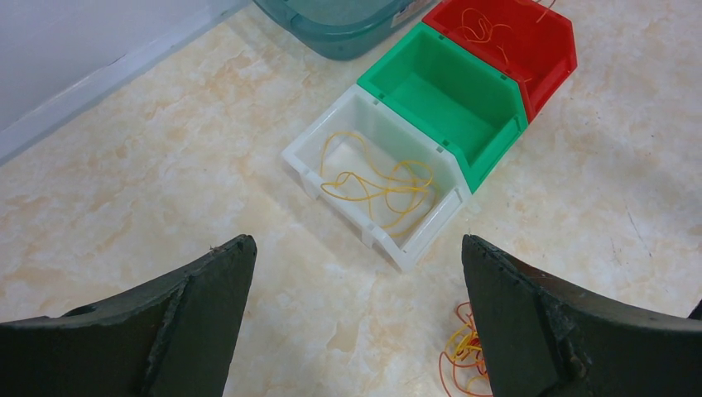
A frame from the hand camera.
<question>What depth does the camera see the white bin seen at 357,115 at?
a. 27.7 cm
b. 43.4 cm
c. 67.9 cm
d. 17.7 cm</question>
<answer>b</answer>
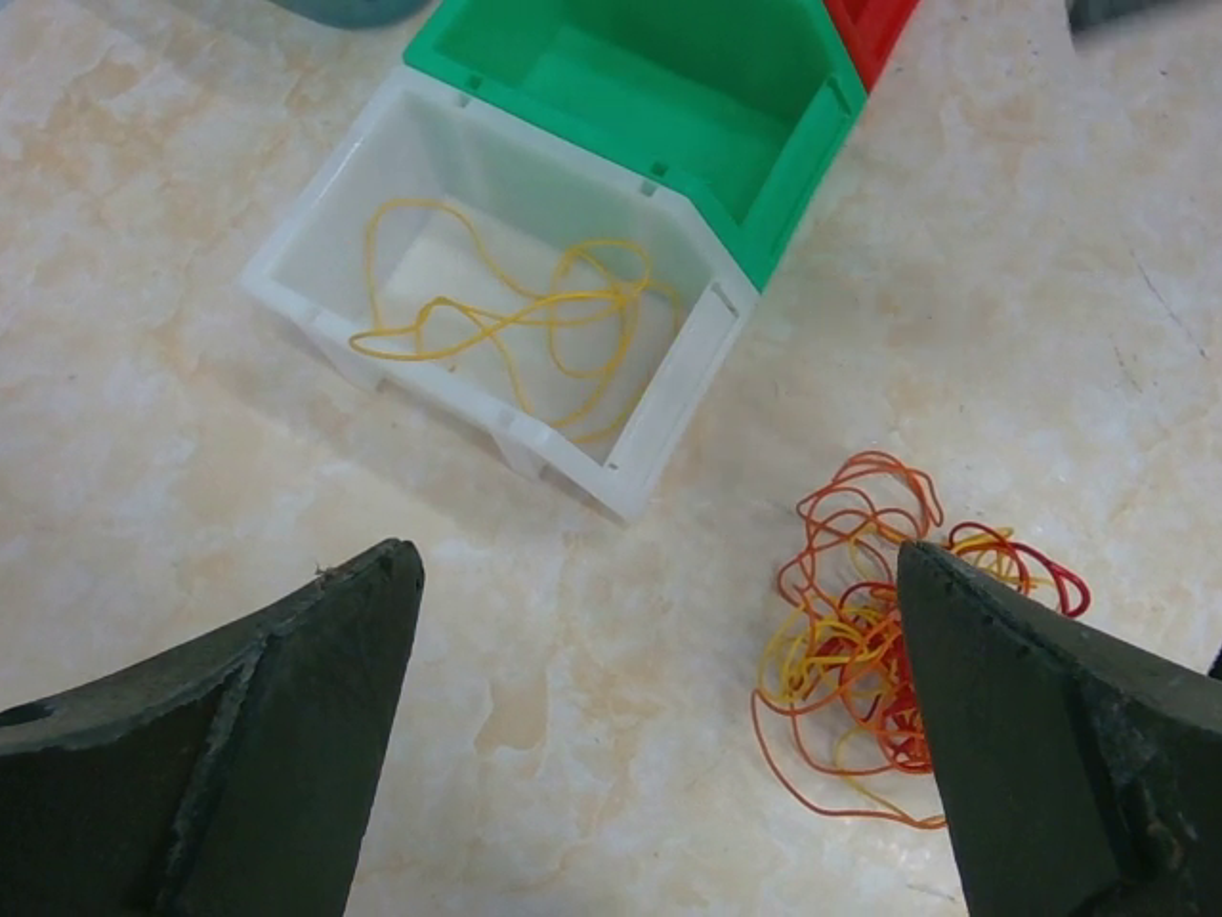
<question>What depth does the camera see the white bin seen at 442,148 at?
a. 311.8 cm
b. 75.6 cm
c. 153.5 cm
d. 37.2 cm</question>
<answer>d</answer>
